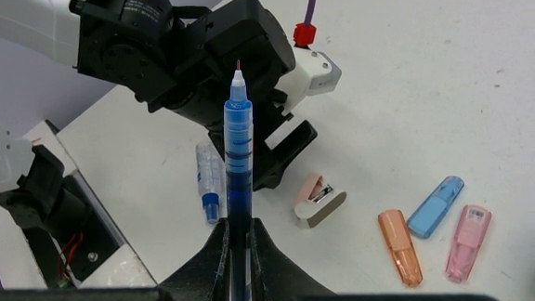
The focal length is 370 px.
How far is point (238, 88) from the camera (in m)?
0.11
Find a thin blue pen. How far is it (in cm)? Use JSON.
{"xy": [239, 127], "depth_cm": 11.8}
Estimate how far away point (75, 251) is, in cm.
51.5
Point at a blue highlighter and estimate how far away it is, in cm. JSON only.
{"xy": [424, 220], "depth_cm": 39.3}
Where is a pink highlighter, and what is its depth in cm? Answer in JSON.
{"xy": [476, 217], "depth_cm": 37.9}
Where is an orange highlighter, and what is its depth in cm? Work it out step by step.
Location: (396, 231)
Edge pixels: (388, 209), (413, 286)
Apparent size = sqrt((413 - 388)^2 + (286 - 209)^2) = 81 px
True size: about 8.6 cm
Depth = focal length * true size / apparent size = 370 * 8.6 / 81 = 39.3 cm
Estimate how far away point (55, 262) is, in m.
0.53
